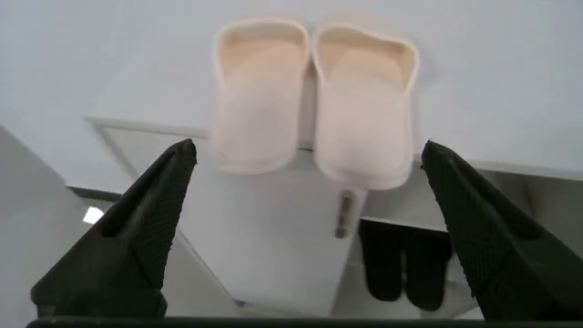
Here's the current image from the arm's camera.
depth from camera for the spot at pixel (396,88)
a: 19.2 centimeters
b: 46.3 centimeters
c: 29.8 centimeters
c
